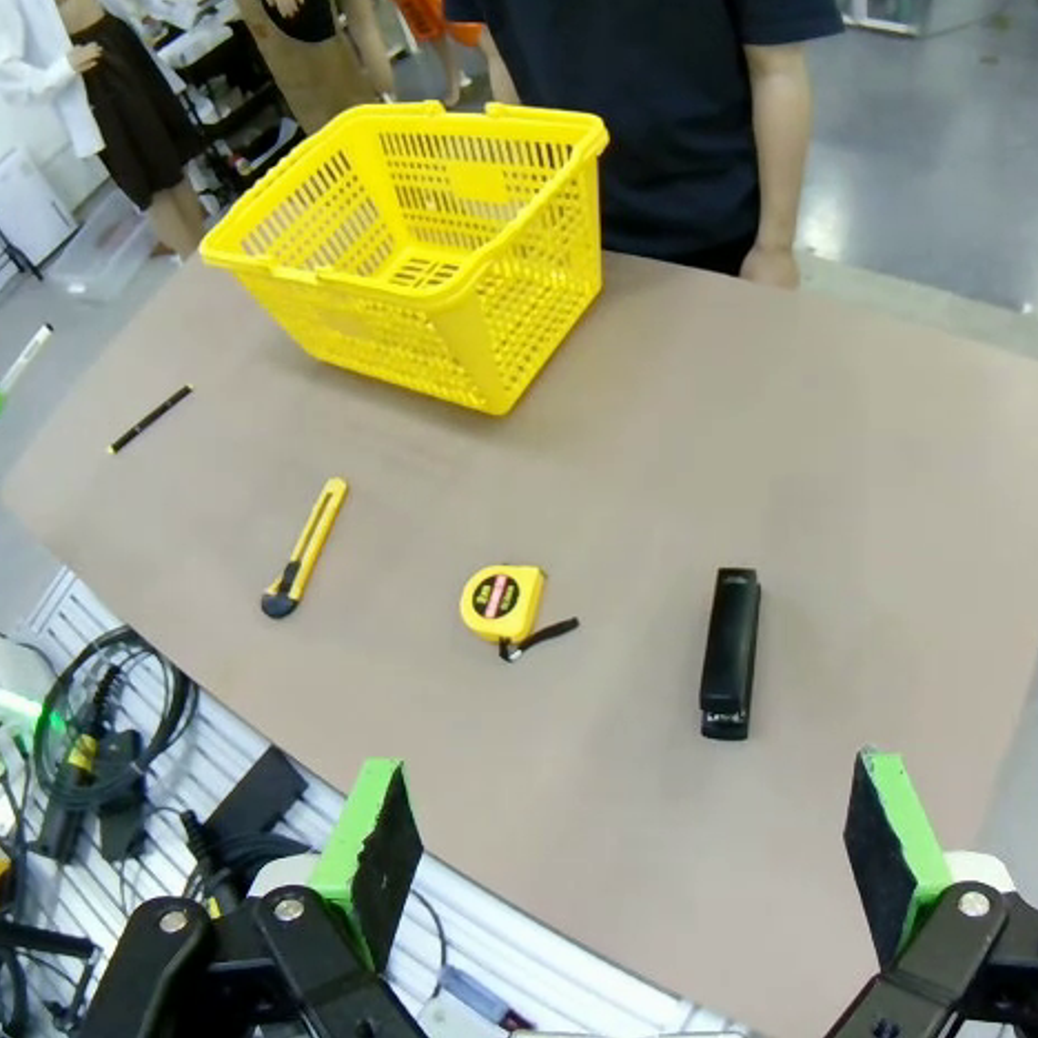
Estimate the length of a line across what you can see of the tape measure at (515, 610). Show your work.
Physical span ~ 6.8 cm
Opposite edges: (493, 566), (532, 643)
Span in the image = sqrt((532 - 493)**2 + (643 - 566)**2) = 86 px
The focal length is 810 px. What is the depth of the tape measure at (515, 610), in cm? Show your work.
Depth = focal length * physical span / span in the image = 810 * 6.8 / 86 = 64.0 cm
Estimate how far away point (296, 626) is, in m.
0.659
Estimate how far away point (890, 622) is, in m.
0.563
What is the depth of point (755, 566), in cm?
60.8
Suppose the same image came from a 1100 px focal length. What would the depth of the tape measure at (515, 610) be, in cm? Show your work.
Depth = focal length * physical span / span in the image = 1100 * 6.8 / 86 = 87.0 cm
